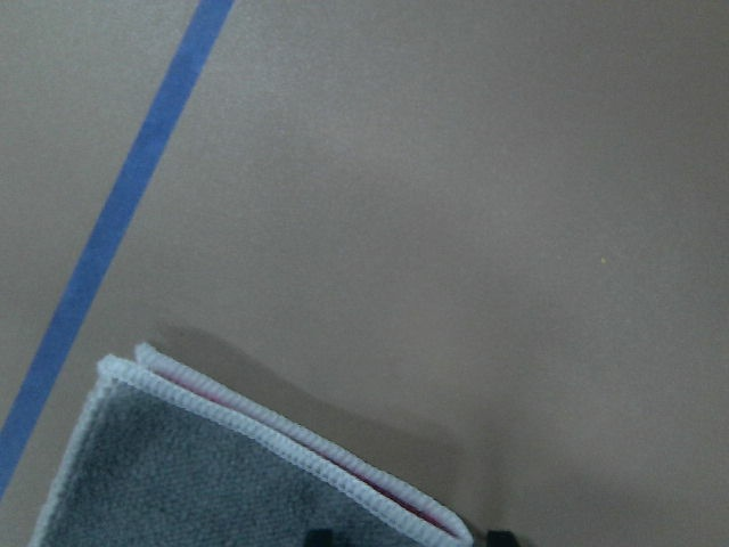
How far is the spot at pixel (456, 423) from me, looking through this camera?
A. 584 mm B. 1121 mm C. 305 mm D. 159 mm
D. 159 mm
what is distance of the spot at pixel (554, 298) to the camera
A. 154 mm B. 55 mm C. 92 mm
A. 154 mm
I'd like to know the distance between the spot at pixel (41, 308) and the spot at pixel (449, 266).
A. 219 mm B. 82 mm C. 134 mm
C. 134 mm
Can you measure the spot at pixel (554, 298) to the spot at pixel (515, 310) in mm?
12 mm
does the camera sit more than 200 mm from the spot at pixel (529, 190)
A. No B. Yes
A. No
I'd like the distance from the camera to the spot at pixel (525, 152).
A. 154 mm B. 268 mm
A. 154 mm
